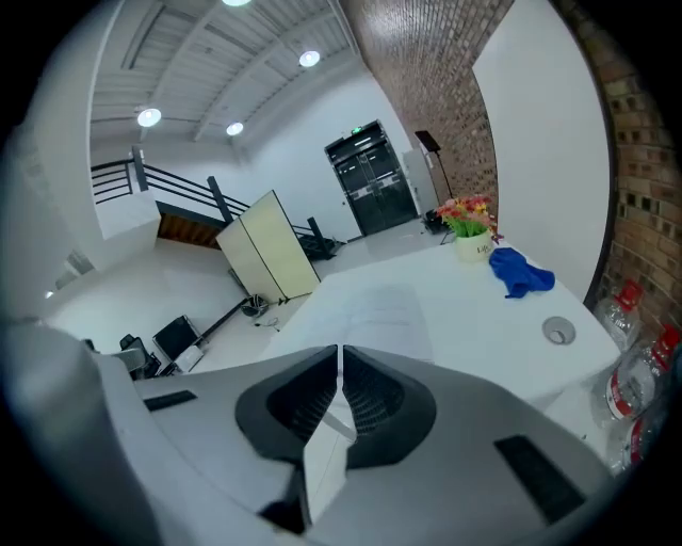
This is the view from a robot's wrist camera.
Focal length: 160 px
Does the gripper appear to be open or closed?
Closed, or nearly so

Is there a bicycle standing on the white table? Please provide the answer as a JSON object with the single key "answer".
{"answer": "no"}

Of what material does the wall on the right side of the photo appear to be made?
Brown brick

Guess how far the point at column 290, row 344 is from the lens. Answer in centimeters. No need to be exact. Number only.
45

